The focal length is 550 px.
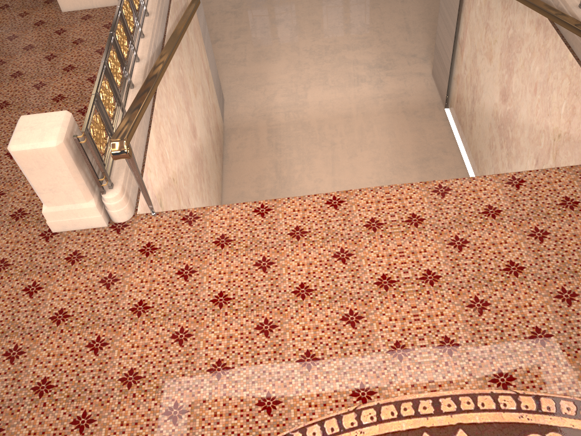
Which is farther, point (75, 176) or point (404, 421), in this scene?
point (75, 176)

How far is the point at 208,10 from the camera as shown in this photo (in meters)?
13.2

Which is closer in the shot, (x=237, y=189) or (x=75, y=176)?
(x=75, y=176)

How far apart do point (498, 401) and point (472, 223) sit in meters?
1.39

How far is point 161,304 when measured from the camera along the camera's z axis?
3.78 metres

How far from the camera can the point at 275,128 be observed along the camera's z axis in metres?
9.93

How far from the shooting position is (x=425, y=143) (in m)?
9.24

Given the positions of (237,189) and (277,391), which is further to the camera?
(237,189)

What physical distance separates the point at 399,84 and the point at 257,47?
10.6 ft

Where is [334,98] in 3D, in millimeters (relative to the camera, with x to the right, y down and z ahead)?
(813, -2165, 10354)

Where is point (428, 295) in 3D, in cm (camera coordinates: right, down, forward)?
(92, 51, 360)

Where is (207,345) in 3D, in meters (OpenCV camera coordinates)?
(-0.54, 0.83, 3.51)

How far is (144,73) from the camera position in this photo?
5401mm

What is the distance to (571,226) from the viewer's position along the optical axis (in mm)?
3884

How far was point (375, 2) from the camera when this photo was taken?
12623mm

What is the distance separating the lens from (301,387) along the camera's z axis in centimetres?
324

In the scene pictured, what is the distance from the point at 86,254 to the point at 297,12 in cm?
991

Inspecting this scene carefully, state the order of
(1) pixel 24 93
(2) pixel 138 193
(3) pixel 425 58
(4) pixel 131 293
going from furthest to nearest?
(3) pixel 425 58 > (1) pixel 24 93 > (2) pixel 138 193 > (4) pixel 131 293

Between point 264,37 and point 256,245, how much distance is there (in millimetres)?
8972

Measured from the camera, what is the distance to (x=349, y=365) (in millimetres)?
3303

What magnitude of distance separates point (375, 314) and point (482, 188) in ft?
4.70

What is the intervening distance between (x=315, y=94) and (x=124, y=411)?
26.8 ft

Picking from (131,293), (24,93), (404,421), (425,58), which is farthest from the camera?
(425,58)
